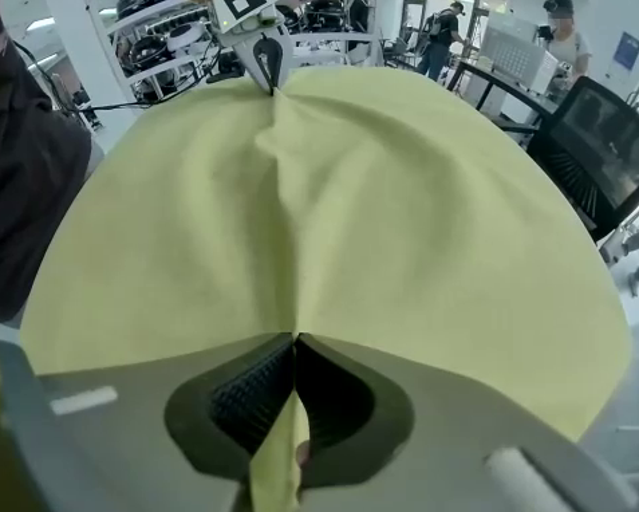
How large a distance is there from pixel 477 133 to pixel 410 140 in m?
0.136

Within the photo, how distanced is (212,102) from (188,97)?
4.21 inches

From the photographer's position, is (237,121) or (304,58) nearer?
(237,121)

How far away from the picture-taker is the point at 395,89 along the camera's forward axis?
12.16 inches

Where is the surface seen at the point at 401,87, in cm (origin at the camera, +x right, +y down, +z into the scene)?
(17.2, -32.7, 31.4)

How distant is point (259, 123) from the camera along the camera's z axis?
247 millimetres

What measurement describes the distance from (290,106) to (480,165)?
285 mm

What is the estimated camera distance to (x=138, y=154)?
0.222 m

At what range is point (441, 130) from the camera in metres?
0.237

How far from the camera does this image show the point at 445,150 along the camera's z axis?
0.213 m

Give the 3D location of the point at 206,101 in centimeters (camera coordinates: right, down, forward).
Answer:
(-21.5, -30.0, 29.2)

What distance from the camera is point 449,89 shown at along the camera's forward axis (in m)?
1.013

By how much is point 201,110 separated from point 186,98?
0.118m

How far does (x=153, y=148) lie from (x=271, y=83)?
222mm

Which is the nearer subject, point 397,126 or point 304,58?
point 397,126

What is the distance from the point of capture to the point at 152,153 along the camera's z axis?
0.220 meters

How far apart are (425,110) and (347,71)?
22.9cm

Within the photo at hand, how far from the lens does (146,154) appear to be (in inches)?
8.65

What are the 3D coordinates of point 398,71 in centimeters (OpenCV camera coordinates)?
(21.0, -44.8, 37.4)

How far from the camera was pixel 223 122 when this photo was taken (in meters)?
0.250
